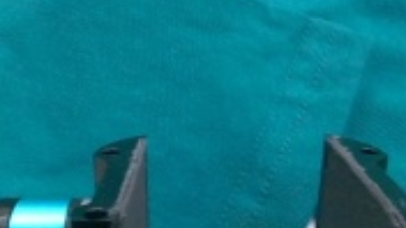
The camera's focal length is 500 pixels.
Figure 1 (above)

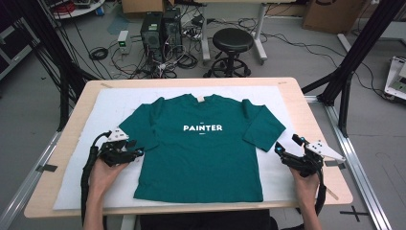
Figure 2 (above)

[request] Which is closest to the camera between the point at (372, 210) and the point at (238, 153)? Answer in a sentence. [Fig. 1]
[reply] For the point at (372, 210) versus the point at (238, 153), closer to the camera is the point at (372, 210).
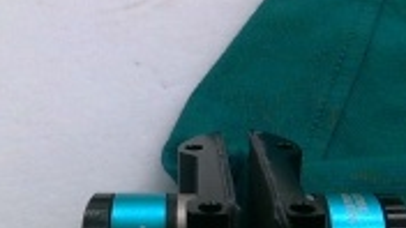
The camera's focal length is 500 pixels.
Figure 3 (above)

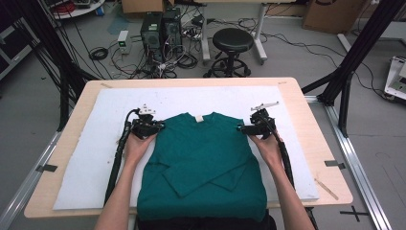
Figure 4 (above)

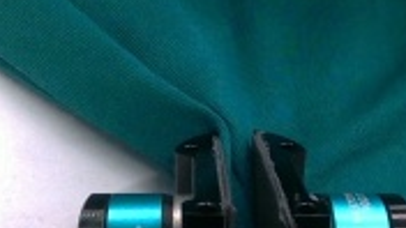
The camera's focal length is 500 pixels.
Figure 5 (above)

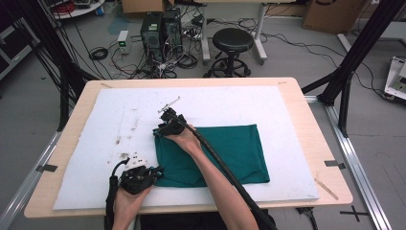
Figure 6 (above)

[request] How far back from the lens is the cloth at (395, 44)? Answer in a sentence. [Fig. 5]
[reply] The camera sees the cloth at (395, 44) at a depth of 0.150 meters.
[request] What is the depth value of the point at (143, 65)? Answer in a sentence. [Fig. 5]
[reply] The point at (143, 65) has a depth from the camera of 0.113 meters.
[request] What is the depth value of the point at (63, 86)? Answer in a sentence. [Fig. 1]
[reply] The depth of the point at (63, 86) is 0.129 meters.
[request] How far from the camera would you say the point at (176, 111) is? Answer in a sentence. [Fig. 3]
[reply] The z-distance from the camera to the point at (176, 111) is 0.126 meters.
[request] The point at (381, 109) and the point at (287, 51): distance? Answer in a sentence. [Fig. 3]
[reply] The segment joining the point at (381, 109) and the point at (287, 51) has a length of 0.029 meters.
